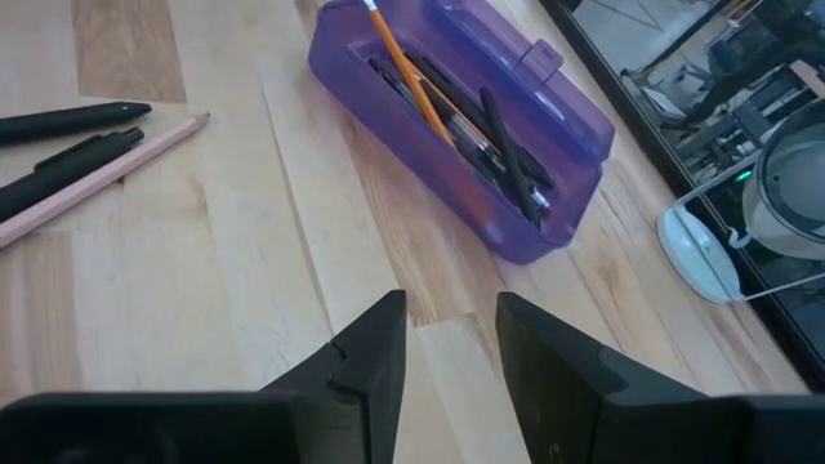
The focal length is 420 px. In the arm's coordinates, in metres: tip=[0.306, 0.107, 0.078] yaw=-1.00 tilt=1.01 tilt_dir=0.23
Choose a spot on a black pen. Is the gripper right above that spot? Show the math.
Black pen: at (27, 128)
Going straight down, the gripper lands at: (328, 385)
Gap right in the picture ≈ -0.142 m
Gap up in the picture ≈ 0.086 m
Picture right, in the arm's axes = (cos(yaw), sin(yaw)) = (cos(-1.00), sin(-1.00)) = (0.540, -0.841)
Picture up, in the arm's axes = (-sin(yaw), cos(yaw)) = (0.841, 0.540)
Move = gap right · picture right + gap up · picture up = -0.142 · (0.540, -0.841) + 0.086 · (0.841, 0.540) = (-0.004, 0.166) m
Target = tip + move = (0.306, 0.107) + (-0.004, 0.166) = (0.302, 0.273) m
Distance to move = √((-0.004)² + 0.166²) = 0.166 m
Lined up (within 0.02 m)? 0.166 ≥ 0.02, so no
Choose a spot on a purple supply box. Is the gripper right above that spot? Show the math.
Purple supply box: at (456, 31)
Going straight down, the gripper lands at: (328, 385)
Gap right in the picture ≈ 0.069 m
Gap up in the picture ≈ 0.287 m
Picture right, in the arm's axes = (cos(yaw), sin(yaw)) = (cos(-1.00), sin(-1.00)) = (0.540, -0.841)
Picture up, in the arm's axes = (-sin(yaw), cos(yaw)) = (0.841, 0.540)
Move = gap right · picture right + gap up · picture up = 0.069 · (0.540, -0.841) + 0.287 · (0.841, 0.540) = (0.279, 0.097) m
Target = tip + move = (0.306, 0.107) + (0.279, 0.097) = (0.585, 0.204) m
Distance to move = √(0.279² + 0.097²) = 0.295 m
Lined up (within 0.02 m)? 0.295 ≥ 0.02, so no
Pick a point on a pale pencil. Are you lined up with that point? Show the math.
Pale pencil: at (47, 210)
Going straight down, the gripper lands at: (328, 385)
Gap right in the picture ≈ -0.122 m
Gap up in the picture ≈ 0.051 m
Picture right, in the arm's axes = (cos(yaw), sin(yaw)) = (cos(-1.00), sin(-1.00)) = (0.540, -0.841)
Picture up, in the arm's axes = (-sin(yaw), cos(yaw)) = (0.841, 0.540)
Move = gap right · picture right + gap up · picture up = -0.122 · (0.540, -0.841) + 0.051 · (0.841, 0.540) = (-0.023, 0.130) m
Target = tip + move = (0.306, 0.107) + (-0.023, 0.130) = (0.283, 0.237) m
Distance to move = √((-0.023)² + 0.130²) = 0.132 m
Lined up (within 0.02 m)? 0.132 ≥ 0.02, so no
